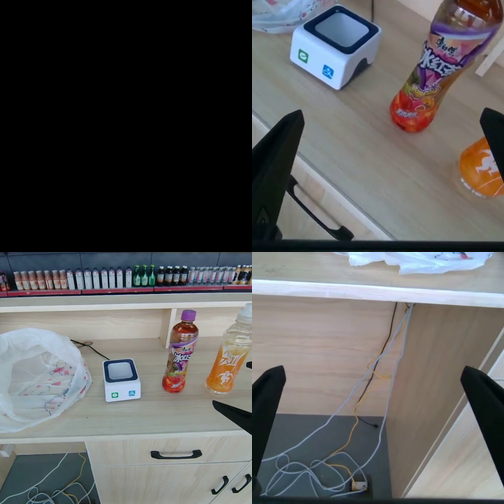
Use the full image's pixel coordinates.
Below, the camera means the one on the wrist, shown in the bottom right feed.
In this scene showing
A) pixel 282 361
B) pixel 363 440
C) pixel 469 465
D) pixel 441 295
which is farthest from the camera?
pixel 363 440

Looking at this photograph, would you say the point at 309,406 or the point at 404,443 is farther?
the point at 309,406

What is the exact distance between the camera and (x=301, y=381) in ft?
3.513

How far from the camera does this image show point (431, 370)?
2.025ft

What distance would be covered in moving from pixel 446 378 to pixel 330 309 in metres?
0.507

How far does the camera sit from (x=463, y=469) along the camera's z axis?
0.663 meters

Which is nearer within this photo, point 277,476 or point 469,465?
point 469,465

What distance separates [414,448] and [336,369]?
0.492 meters

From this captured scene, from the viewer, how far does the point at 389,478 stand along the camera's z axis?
106.9cm

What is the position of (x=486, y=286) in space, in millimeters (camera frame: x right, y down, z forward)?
(123, -105, 282)

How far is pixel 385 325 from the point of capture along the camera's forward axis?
888 mm

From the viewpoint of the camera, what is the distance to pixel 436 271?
29.3cm

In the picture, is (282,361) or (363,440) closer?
(282,361)

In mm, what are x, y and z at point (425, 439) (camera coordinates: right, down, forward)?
(123, 166, 634)

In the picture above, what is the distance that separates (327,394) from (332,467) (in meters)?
0.344

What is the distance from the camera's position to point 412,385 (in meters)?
0.779

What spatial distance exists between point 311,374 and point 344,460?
0.439 metres

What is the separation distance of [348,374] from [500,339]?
0.766 m

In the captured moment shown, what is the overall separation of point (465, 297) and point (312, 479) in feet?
3.358

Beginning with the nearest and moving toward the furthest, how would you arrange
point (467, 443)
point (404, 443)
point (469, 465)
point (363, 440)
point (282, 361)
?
point (467, 443) → point (469, 465) → point (404, 443) → point (282, 361) → point (363, 440)

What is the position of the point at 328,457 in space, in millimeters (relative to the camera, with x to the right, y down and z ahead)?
(-240, 383, 1100)

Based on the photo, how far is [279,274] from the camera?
239mm

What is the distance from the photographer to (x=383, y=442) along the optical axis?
118.0 cm
